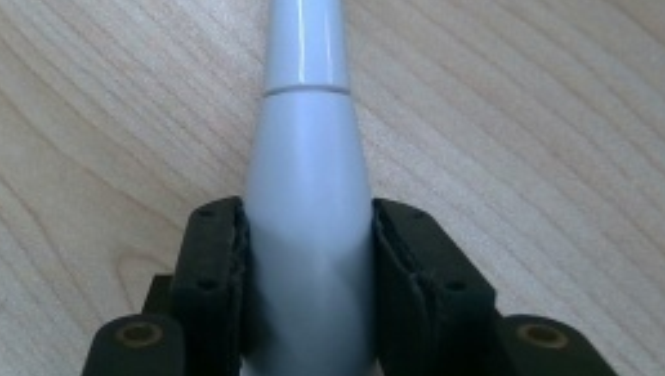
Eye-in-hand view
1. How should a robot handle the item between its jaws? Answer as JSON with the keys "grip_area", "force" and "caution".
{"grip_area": "the wider body, below the seam", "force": "gentle but firm", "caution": "the smooth, tapered surface may slip, so keep the jaws evenly placed on both sides"}
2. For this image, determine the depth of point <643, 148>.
~119 mm
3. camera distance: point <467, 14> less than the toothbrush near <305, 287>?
no
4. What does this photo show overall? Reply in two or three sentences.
A smooth, pale bluish-white object with a tapered shape sits between two black gripper jaws. A thin seam runs around it where its narrower upper part begins. Behind it is a light surface with a wood-grain pattern.
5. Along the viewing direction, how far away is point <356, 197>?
~88 mm
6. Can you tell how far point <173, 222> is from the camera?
~110 mm
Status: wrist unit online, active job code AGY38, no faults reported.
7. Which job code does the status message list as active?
The active job code is AGY38.
